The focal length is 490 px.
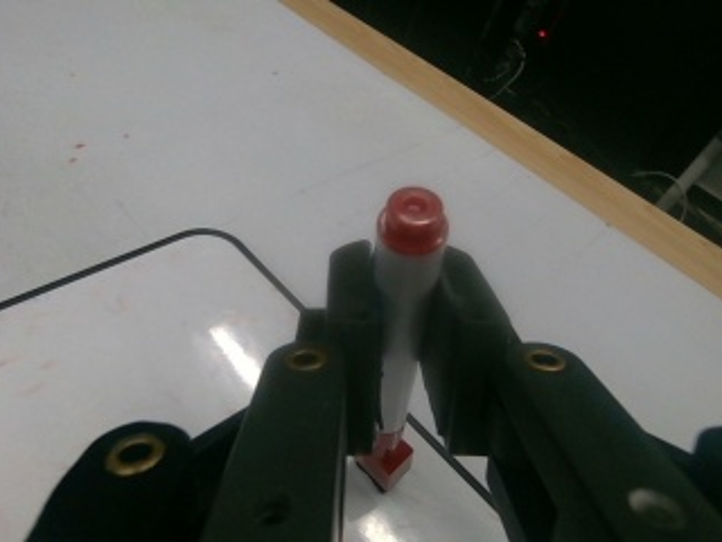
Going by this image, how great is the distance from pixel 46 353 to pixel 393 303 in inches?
5.36

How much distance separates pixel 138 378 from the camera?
166 millimetres

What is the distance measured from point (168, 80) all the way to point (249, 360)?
210mm

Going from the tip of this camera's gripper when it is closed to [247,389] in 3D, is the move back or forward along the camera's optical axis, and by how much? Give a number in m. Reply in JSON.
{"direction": "forward", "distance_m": 0.060}

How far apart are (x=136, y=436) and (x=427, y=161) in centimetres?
27.2

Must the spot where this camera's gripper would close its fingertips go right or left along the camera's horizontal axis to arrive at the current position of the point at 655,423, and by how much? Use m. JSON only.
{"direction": "right", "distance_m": 0.118}

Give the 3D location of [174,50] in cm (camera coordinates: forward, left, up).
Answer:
(32.8, 12.6, 14.9)

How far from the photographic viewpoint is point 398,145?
1.024ft

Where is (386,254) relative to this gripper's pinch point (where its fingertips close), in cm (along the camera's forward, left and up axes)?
(-2.7, 0.3, 1.2)

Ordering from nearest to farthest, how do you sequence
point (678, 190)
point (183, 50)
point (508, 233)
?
point (508, 233) → point (183, 50) → point (678, 190)

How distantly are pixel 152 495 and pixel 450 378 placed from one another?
4.8 cm

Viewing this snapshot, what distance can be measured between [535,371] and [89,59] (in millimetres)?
330

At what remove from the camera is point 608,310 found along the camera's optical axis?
9.88 inches

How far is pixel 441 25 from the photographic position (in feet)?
4.54

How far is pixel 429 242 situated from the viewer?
0.08 m

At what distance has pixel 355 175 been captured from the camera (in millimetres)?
281

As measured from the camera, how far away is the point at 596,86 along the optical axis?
1536mm

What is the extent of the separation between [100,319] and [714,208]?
159.6 cm

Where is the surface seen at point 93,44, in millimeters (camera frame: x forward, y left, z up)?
(310, 171, 145)

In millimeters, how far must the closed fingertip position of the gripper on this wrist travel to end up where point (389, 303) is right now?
21

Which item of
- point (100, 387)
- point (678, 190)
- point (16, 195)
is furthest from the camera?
point (678, 190)

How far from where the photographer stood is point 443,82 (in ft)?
1.41

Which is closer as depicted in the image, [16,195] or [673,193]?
[16,195]

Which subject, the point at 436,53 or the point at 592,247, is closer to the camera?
the point at 592,247

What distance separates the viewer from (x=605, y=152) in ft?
5.15

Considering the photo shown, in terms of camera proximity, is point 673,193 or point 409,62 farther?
point 673,193

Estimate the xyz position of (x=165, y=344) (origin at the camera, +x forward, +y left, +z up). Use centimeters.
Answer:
(17.7, 7.1, -2.7)
